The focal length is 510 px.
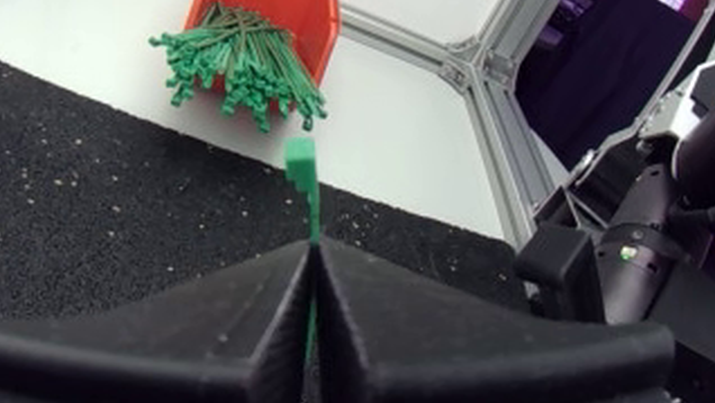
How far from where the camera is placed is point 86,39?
486 mm

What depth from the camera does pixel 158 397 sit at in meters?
0.039

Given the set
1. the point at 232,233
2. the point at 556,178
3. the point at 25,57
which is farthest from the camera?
the point at 556,178

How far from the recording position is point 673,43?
86.2 centimetres

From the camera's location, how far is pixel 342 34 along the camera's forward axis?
2.459 ft

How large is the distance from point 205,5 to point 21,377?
526 mm

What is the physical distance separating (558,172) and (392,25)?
1.130ft

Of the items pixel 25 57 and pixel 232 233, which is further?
pixel 25 57

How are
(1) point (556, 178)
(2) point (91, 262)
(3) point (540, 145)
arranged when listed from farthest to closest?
1. (3) point (540, 145)
2. (1) point (556, 178)
3. (2) point (91, 262)

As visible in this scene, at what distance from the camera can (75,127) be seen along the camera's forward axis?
38.7 cm

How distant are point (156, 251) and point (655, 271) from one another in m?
0.320

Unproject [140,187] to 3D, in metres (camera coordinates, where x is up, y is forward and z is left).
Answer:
(0.007, 0.382, 0.173)

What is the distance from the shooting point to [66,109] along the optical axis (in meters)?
0.395

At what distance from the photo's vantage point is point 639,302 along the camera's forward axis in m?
0.207

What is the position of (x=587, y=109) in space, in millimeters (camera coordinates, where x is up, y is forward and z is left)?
(174, 975, -484)

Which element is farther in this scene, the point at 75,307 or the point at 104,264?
the point at 104,264

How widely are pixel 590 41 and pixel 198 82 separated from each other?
0.843 meters

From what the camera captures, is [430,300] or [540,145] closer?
[430,300]

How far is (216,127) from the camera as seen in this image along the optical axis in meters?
0.487

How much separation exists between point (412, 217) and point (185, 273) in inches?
9.37

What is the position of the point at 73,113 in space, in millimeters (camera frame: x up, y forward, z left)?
(70, 396, 251)

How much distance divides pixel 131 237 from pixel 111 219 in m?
0.022

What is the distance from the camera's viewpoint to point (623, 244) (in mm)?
233
